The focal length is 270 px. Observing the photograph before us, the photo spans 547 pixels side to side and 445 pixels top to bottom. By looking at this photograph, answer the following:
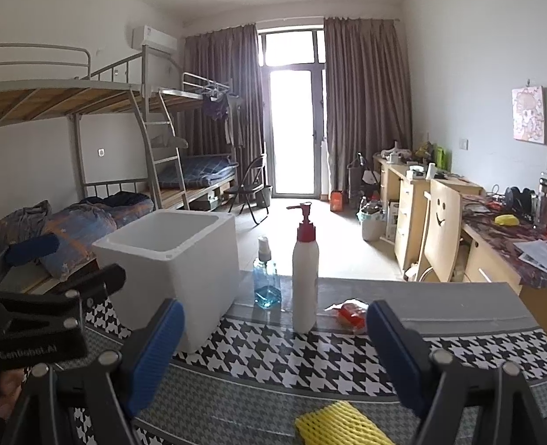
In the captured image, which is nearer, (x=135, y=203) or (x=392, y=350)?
(x=392, y=350)

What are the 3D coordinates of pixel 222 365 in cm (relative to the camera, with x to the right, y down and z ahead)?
(-7.2, 20.0, 33.6)

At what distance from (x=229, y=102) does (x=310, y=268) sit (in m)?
3.385

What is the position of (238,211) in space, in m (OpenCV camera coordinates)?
(-0.461, -0.145, 3.546)

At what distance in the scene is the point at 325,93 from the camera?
3521 mm

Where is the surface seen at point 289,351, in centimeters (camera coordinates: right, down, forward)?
(2.4, 18.7, 36.0)

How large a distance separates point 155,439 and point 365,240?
2571 millimetres

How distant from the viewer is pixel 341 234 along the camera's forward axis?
2742 millimetres

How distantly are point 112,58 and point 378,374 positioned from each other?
359.8 cm

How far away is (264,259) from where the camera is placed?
17.47 inches

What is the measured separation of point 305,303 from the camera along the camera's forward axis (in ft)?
1.234

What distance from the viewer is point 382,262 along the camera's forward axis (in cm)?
211.9

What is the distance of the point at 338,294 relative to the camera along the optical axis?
19.24 inches

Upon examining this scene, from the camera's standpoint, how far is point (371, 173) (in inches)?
119.97

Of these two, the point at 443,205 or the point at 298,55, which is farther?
the point at 298,55

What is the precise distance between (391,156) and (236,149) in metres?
2.181

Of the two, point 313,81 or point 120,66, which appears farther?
point 313,81

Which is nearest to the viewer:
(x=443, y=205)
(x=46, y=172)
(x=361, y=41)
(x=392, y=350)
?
(x=392, y=350)

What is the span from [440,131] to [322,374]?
2750 millimetres

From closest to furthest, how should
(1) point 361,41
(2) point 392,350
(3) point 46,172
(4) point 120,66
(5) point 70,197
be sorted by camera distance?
(2) point 392,350 → (3) point 46,172 → (5) point 70,197 → (4) point 120,66 → (1) point 361,41

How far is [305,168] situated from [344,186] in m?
0.685

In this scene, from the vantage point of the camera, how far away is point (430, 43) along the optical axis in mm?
2066

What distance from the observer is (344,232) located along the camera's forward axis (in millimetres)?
2793
